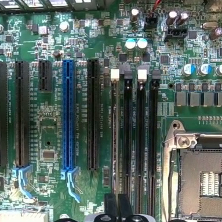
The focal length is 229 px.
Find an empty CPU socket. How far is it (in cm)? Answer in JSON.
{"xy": [212, 173], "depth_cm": 18.3}
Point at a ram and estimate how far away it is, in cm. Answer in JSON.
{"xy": [115, 138], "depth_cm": 18.7}
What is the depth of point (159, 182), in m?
0.188
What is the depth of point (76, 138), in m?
0.195
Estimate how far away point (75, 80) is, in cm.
19.2
